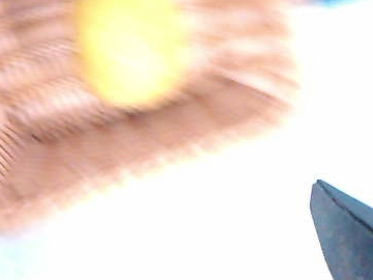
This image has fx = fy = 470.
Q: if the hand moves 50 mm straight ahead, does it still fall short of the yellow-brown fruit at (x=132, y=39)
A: Yes.
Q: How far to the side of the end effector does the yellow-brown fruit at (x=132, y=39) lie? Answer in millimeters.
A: left by 4
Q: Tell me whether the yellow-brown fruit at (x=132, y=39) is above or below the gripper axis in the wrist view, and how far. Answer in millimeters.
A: up by 11
